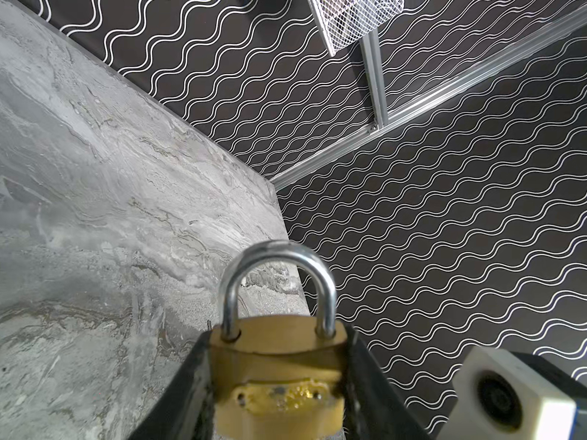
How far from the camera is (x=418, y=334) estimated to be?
641 millimetres

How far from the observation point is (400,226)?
70.8 centimetres

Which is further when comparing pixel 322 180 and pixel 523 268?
pixel 322 180

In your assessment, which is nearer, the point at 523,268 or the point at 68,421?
the point at 68,421

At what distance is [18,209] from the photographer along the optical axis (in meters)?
0.207

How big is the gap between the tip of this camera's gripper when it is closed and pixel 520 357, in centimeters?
12.3

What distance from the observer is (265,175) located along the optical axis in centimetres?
83.8

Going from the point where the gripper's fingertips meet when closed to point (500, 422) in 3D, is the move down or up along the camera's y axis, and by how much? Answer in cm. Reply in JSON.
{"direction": "down", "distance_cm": 4.1}

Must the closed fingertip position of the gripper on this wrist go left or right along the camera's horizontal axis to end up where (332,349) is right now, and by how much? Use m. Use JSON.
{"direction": "right", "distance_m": 0.018}

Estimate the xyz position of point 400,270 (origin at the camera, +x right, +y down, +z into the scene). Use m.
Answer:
(0.286, 0.124, 0.687)

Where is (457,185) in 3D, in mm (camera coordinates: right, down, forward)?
(433, -88, 670)

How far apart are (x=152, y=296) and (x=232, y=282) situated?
275mm

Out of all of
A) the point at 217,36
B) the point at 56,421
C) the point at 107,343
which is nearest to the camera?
the point at 56,421

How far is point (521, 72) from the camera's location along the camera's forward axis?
0.661m

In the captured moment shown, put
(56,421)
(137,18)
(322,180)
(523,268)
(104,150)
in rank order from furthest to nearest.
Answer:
(322,180) > (523,268) > (137,18) > (104,150) > (56,421)

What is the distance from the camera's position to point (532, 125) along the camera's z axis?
62.8 centimetres

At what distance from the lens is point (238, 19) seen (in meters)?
0.400

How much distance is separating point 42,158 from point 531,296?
2.828ft

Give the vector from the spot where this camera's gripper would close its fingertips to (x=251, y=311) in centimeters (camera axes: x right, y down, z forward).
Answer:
(-7.4, 11.3, 37.2)

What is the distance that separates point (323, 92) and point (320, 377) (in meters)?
0.635

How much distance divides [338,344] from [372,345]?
685mm

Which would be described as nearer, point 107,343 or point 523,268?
point 107,343

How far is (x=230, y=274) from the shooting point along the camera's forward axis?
79 millimetres

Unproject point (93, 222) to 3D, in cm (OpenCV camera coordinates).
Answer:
(-22.1, 0.3, 26.1)

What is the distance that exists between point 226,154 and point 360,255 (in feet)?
1.517

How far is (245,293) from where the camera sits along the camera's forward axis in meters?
0.470

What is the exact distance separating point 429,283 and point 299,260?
68.2 cm
